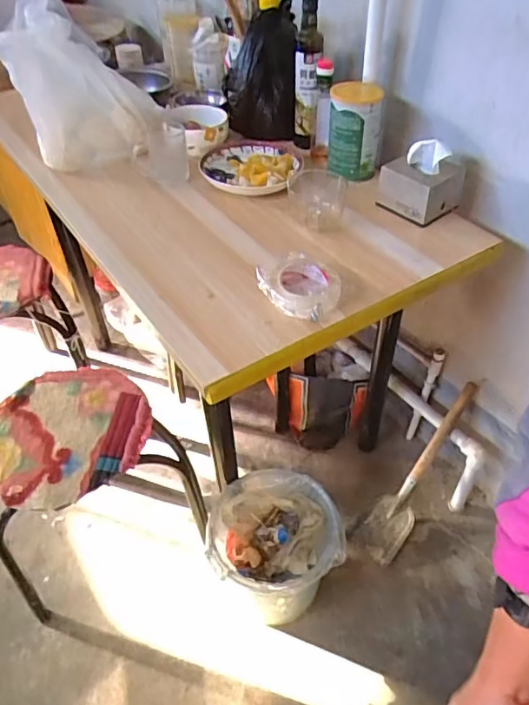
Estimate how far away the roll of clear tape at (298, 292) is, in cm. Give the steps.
Endpoints: (258, 287), (341, 287)
Physical size ≈ 12.5 cm
Size in pixels = 341 − 258 = 83 px
Focal length ≈ 540 px
Depth = focal length × physical size / size in pixels = 540 × 12.5 / 83 = 81.3 cm
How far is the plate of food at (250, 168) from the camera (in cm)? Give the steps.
Endpoints: (199, 161), (301, 169)
Physical size ≈ 20.0 cm
Size in pixels = √((301 − 199)² + (169 − 161)²) = 102 px
Depth = focal length × physical size / size in pixels = 540 × 20.0 / 102 = 105.9 cm
